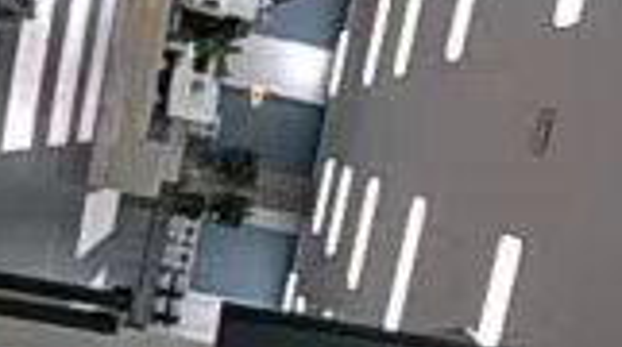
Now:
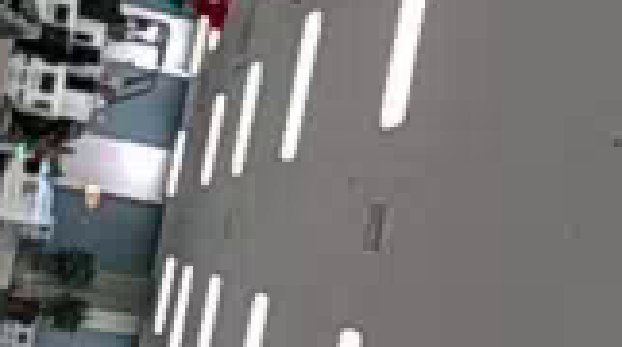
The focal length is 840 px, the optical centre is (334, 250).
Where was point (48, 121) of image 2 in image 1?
[216, 20]
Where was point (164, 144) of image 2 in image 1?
[327, 44]
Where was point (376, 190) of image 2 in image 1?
[545, 94]
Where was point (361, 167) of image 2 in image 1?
[529, 69]
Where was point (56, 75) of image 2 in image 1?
out of view
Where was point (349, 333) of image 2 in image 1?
[509, 239]
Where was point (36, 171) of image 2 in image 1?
[204, 70]
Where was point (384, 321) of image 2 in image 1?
[545, 228]
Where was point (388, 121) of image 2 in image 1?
[562, 20]
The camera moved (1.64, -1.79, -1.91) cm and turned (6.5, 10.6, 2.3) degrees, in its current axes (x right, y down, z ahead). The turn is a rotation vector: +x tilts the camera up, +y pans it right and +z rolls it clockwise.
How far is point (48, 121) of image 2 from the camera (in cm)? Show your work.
In image 1: (216, 20)
Lens distortion: small
Corrected for the turn = (216, 20) rotated by (-6.5, -10.6, -2.3) degrees = (49, 120)
Shift in x = 49 - 48 = 1 px, too small to triangulate
Depth by eye ~ 688.1 cm
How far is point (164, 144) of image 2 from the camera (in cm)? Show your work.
In image 1: (327, 44)
Lens distortion: small
Corrected for the turn = (327, 44) rotated by (-6.5, -10.6, -2.3) degrees = (165, 144)
Shift in x = 165 - 164 = 1 px, too small to triangulate
Depth by eye ~ 932.2 cm
